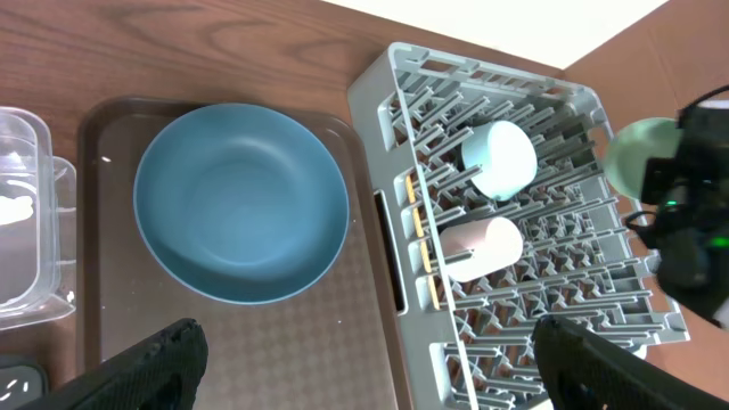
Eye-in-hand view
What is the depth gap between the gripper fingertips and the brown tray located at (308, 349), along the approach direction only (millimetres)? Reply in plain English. The along-axis distance from the fingertips to the brown tray located at (308, 349) works out to 211mm.
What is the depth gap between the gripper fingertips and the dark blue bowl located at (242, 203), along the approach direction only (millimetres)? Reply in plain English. The along-axis distance from the fingertips to the dark blue bowl located at (242, 203) works out to 285mm.
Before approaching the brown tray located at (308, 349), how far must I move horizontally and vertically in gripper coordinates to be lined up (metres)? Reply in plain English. In the gripper's frame, pointing the fingers straight at the brown tray located at (308, 349) calls for a shift of 0.062m left and 0.234m down.
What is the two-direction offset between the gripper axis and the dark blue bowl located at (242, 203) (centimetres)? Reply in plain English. The sideways and vertical offset from the gripper's axis to the dark blue bowl located at (242, 203) is 13.4cm left and 10.0cm down.
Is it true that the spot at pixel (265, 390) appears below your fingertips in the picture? Yes.
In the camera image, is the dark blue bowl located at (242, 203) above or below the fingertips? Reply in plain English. In the camera image, the dark blue bowl located at (242, 203) is above the fingertips.
